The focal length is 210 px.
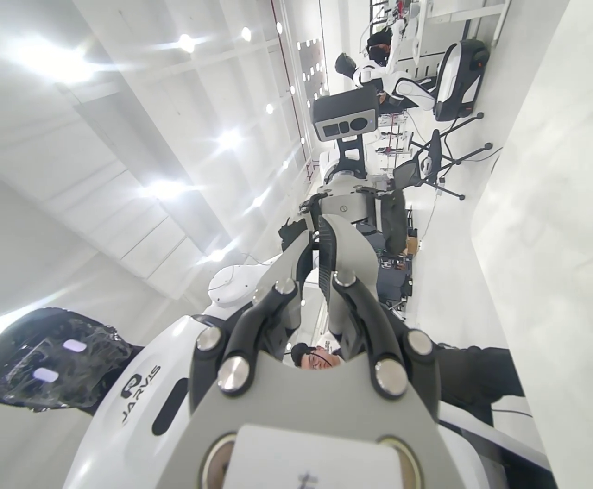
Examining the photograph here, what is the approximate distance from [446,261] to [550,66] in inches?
113.03

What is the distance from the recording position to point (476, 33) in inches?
82.21

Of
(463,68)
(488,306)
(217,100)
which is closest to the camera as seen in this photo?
(488,306)

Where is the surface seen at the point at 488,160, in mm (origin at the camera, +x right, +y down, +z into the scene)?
(1554, -610, 1841)

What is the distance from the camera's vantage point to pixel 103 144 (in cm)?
235.2

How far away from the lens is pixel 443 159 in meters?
2.579

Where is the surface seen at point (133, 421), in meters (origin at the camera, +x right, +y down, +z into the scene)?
(-0.266, 0.284, 0.303)

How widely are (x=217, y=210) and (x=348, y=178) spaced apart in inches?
153.03

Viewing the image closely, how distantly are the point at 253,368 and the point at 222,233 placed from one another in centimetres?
415.1

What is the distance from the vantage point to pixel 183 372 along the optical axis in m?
0.355

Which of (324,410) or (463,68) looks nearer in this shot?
(324,410)

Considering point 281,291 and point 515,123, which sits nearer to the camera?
point 281,291

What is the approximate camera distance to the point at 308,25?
188.26 inches

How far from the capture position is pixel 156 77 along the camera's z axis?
274.7cm

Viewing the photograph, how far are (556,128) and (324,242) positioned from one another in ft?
1.065

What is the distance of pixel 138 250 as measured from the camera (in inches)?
106.60

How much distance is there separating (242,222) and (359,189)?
14.101ft

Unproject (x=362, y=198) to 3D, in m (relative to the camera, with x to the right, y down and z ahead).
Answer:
(0.054, -0.034, 0.233)

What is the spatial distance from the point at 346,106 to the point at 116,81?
363.3 centimetres

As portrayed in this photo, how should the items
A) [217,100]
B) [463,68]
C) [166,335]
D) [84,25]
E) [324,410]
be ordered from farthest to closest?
[217,100], [84,25], [463,68], [166,335], [324,410]

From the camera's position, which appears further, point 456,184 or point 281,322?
point 456,184

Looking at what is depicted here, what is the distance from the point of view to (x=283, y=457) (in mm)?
45

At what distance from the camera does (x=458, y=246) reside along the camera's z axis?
7.651ft
